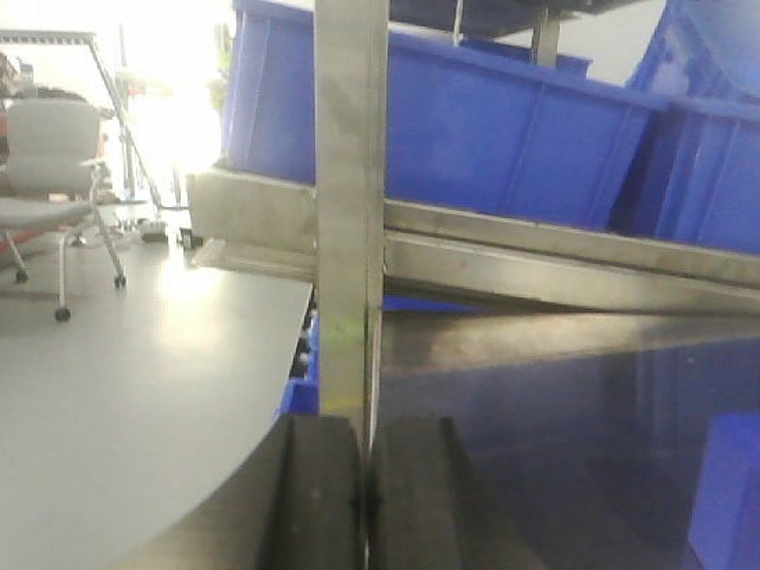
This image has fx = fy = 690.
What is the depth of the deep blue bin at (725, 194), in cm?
68.0
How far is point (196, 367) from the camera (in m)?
2.186
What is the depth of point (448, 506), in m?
0.089
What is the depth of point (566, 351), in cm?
56.9
